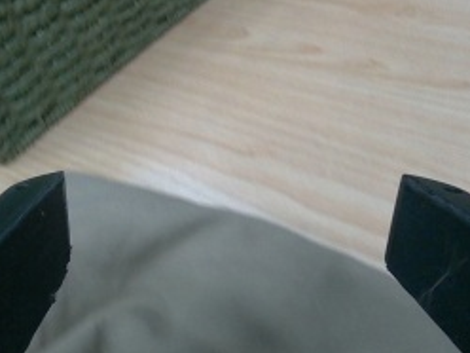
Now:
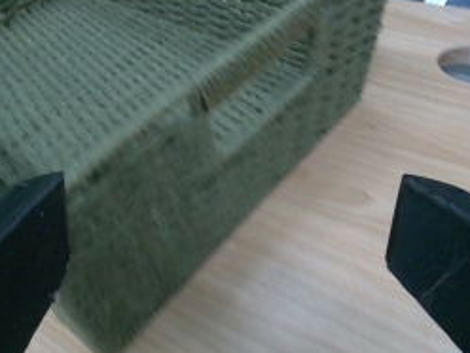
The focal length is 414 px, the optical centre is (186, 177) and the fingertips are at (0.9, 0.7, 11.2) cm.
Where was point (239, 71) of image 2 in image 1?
out of view
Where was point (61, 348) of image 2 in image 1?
out of view
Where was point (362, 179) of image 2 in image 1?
[244, 20]
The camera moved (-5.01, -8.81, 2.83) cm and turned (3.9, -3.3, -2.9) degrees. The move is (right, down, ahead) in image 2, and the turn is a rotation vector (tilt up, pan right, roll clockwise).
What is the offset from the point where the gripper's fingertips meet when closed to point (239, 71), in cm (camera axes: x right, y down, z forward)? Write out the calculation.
Same point in image 1: out of view, so can't triangulate
Depth ≈ 17.1 cm
Right of the camera = (x − centre x) × depth ÷ focal length = (239 − 186) × 17.1 ÷ 414 = 2.2 cm
Down from the camera = (y − centre y) × depth ÷ focal length = (71 − 177) × 17.1 ÷ 414 = -4.4 cm
From the fingertips = (right, down, depth) − fingertips = (2.2, -4.4, 17.1) − (0.9, 0.7, 11.2) = (1.3, -5.1, 5.9) cm
Between the fingers? no
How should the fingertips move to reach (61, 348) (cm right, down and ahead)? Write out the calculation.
Same point in image 1: out of view, so can't triangulate
Depth ≈ 21.5 cm
Right of the camera = (x − centre x) × depth ÷ focal length = (61 − 186) × 21.5 ÷ 414 = -6.5 cm
Down from the camera = (y − centre y) × depth ÷ focal length = (348 − 177) × 21.5 ÷ 414 = 8.9 cm
From the fingertips = (right, down, depth) − fingertips = (-6.5, 8.9, 21.5) − (0.9, 0.7, 11.2) = (-7.4, 8.2, 10.3) cm
Between the fingers? no
